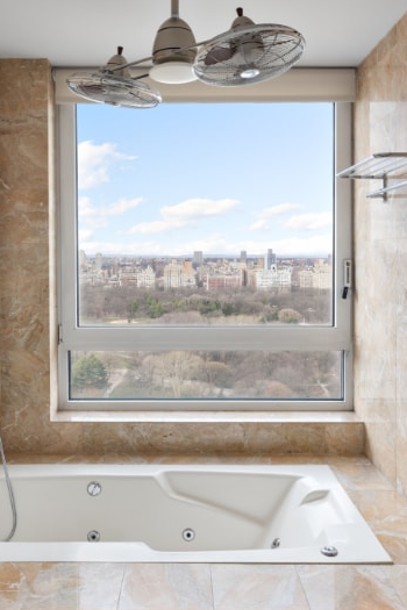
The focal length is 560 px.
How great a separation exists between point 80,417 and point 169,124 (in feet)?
5.01

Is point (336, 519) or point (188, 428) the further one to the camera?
point (188, 428)

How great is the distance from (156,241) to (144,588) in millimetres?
1634

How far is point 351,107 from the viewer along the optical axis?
2.79 meters

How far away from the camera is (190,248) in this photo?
2.85 metres

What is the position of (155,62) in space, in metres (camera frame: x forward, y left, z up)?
(1.73, 0.15, 0.77)

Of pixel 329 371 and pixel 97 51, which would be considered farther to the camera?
pixel 329 371

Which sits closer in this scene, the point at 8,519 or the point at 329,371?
the point at 8,519

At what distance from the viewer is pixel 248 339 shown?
9.34 feet

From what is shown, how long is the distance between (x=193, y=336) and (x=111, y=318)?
433 mm

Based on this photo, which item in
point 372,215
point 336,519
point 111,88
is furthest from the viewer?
point 372,215

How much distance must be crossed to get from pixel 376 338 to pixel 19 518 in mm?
1734

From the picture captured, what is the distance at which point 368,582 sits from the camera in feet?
5.69

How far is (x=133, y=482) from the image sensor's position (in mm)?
2457

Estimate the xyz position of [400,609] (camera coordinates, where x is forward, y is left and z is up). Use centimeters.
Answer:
(162, -54, -83)

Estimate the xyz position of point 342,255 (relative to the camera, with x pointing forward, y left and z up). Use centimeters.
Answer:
(285, -70, 26)

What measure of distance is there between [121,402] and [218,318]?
2.13 ft

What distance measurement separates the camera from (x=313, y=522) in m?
2.17

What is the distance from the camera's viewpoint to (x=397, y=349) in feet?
7.47

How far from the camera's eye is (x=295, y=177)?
2837 millimetres

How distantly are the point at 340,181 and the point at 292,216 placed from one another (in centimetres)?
29

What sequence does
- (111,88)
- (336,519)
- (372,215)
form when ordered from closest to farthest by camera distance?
(111,88), (336,519), (372,215)

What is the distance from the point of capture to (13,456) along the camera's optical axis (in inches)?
105
